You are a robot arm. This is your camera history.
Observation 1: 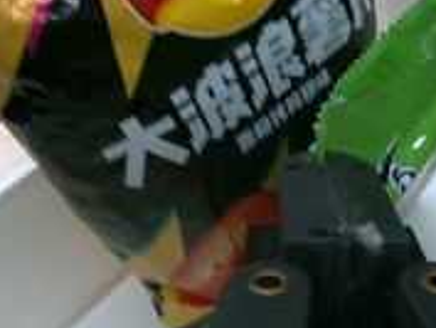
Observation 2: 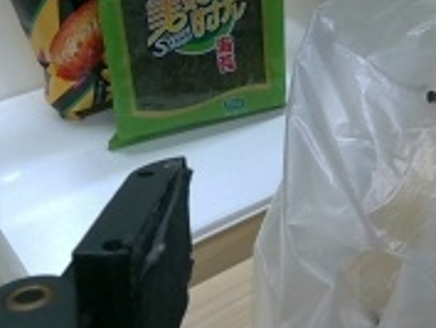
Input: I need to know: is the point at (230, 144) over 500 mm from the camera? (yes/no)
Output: no
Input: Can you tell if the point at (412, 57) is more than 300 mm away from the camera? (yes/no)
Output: no
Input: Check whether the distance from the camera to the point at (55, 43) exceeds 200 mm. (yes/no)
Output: yes
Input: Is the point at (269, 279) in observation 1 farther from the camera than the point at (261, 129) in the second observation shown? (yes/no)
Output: no
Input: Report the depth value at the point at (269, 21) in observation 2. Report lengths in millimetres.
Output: 308 mm
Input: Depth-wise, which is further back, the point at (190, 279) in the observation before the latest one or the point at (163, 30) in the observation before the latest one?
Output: the point at (190, 279) in the observation before the latest one
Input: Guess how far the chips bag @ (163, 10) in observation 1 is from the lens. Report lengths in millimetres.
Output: 138 mm
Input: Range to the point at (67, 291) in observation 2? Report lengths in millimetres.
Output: 69 mm
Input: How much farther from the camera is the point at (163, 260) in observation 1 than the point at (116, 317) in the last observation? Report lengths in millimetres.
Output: 116 mm
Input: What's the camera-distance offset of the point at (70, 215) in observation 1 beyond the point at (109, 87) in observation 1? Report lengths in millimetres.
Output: 87 mm
